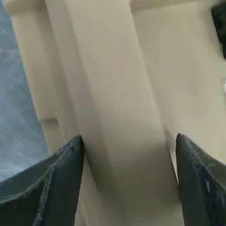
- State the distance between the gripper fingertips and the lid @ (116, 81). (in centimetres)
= 3.9
